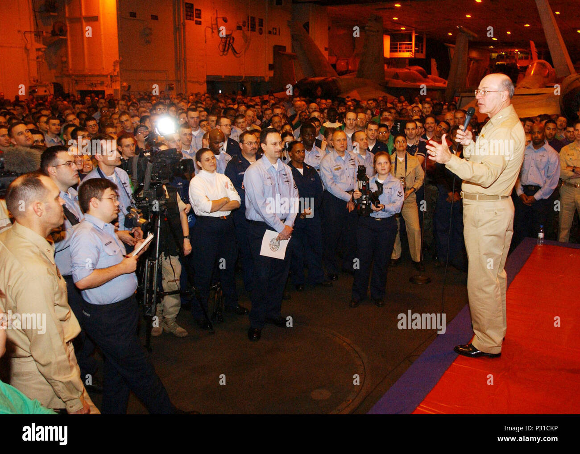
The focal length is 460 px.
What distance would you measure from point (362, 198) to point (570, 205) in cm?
373

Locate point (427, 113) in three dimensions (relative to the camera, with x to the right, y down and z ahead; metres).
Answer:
(3.93, -3.27, 13.27)

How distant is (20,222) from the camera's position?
2.34 m

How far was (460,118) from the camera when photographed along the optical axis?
9250 millimetres

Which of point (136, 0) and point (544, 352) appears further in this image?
point (136, 0)

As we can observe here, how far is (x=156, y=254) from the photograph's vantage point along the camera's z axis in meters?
3.99

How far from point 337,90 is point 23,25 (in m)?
13.1

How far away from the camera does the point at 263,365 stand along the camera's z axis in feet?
13.6

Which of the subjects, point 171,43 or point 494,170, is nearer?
point 494,170

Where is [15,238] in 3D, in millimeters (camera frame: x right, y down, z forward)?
(-1369, 57, 2312)

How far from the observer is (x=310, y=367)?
4.11 metres

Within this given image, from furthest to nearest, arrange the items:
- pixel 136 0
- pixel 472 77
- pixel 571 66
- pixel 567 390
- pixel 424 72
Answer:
pixel 424 72, pixel 472 77, pixel 136 0, pixel 571 66, pixel 567 390

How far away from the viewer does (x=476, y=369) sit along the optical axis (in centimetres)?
332

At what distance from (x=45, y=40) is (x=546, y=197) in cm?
2082

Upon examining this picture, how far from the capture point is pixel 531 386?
3109 mm

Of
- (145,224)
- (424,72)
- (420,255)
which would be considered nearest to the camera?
(145,224)

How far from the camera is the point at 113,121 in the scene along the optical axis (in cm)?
941

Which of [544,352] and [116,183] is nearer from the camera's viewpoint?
[544,352]

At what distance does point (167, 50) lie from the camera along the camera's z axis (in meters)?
22.4

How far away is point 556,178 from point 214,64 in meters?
21.0

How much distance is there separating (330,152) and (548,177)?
3.17m

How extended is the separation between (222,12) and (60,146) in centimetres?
2323

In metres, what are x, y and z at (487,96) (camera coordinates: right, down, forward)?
(1.39, -0.91, 3.24)
